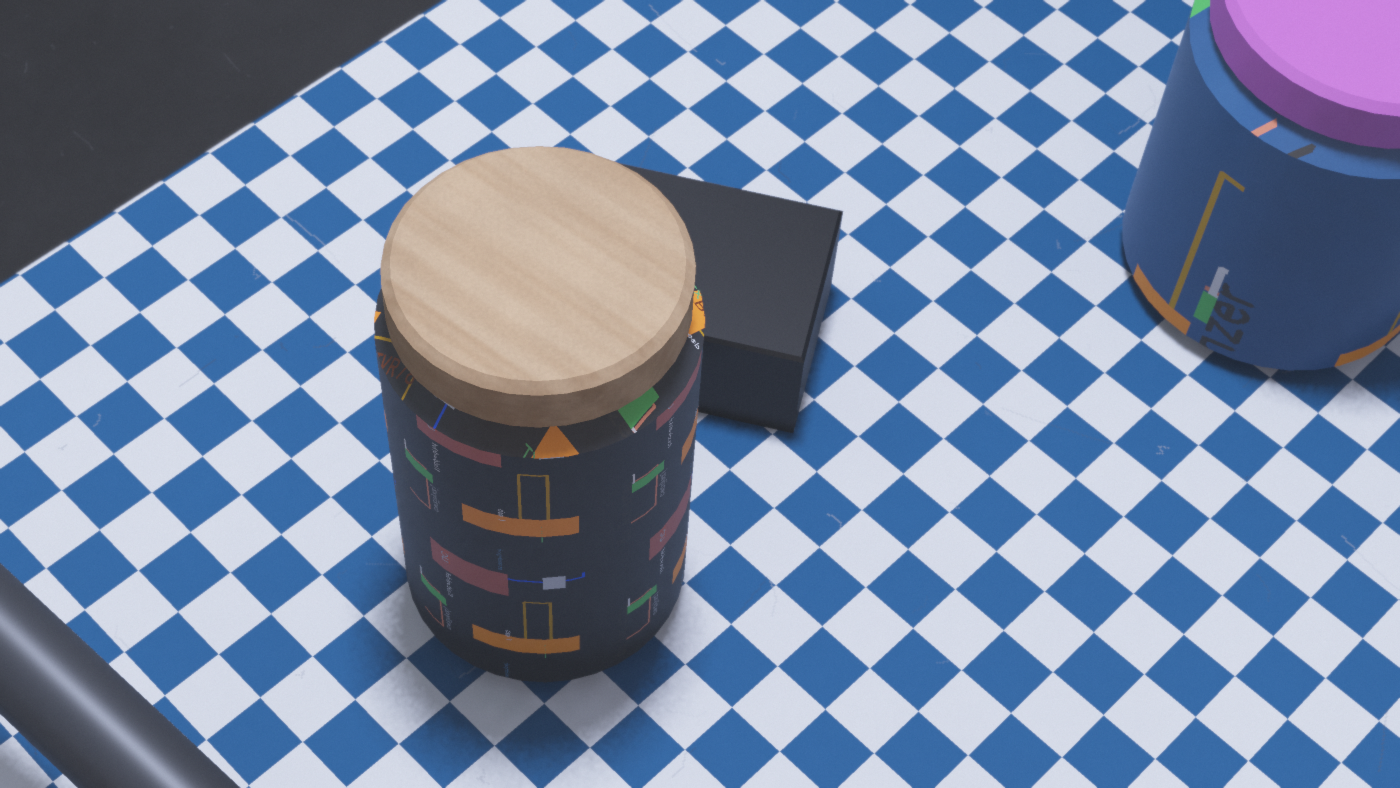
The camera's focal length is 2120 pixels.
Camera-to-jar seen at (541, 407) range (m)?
0.407 m.
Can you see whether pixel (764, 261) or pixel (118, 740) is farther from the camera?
Pixel (764, 261).
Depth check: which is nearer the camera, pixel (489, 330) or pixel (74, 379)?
Pixel (489, 330).
